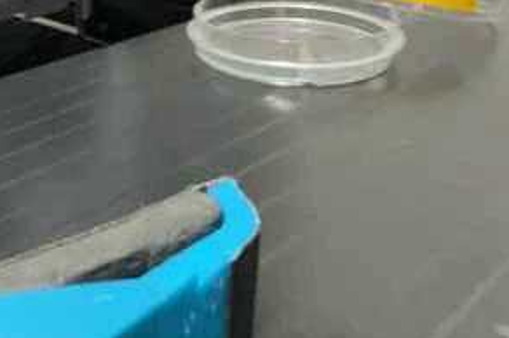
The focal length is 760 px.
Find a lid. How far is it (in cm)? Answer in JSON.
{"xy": [272, 35], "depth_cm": 37.0}
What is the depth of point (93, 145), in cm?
26.0
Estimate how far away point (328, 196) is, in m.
0.22
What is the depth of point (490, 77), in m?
0.31
